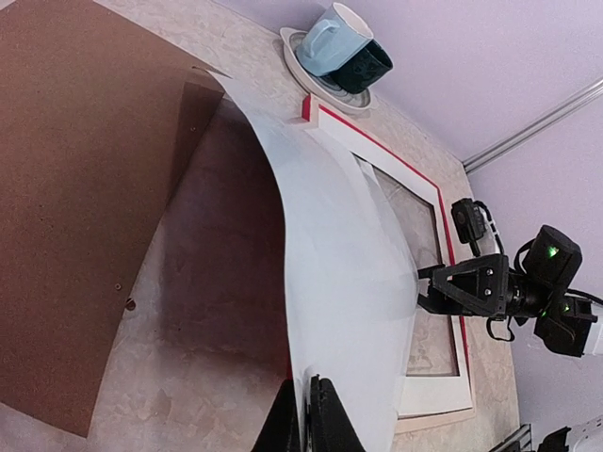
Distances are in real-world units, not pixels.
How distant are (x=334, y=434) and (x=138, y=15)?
477mm

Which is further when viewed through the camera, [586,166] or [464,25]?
[586,166]

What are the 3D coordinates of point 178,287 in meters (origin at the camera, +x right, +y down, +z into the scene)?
(-0.099, 0.049, 0.251)

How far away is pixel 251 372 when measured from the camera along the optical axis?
10.14 inches

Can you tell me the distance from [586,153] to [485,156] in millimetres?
310

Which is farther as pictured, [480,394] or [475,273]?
[480,394]

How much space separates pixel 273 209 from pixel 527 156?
0.800 m

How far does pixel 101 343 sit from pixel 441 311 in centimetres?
35.1

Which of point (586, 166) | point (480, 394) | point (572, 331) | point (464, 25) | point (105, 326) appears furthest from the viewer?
point (586, 166)

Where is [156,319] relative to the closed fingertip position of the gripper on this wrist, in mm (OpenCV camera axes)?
(-111, 20, 135)

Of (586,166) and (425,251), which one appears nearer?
(425,251)

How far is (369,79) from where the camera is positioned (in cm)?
52.3

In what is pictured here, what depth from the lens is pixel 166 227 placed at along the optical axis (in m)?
0.265

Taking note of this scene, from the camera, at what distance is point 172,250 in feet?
0.855

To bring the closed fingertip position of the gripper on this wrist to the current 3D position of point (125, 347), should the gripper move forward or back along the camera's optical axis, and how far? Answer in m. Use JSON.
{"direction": "forward", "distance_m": 0.111}

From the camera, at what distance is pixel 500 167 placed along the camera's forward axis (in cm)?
83.7

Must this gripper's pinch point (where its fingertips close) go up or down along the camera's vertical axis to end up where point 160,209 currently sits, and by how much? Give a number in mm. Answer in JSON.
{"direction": "up", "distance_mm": 65}

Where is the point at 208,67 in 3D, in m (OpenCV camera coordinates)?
(-0.117, -0.199, 0.372)

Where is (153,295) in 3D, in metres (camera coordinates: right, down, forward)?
(-0.115, 0.053, 0.235)

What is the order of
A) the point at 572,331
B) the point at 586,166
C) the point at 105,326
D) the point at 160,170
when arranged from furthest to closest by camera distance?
1. the point at 586,166
2. the point at 572,331
3. the point at 160,170
4. the point at 105,326

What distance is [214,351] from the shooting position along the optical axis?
0.810 ft

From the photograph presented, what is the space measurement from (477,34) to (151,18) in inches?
23.46

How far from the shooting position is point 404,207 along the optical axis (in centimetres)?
52.6

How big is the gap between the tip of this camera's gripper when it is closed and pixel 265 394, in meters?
0.189

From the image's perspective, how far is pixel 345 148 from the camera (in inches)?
18.25

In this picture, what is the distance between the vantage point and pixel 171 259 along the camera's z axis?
256 mm

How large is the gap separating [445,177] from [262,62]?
490 mm
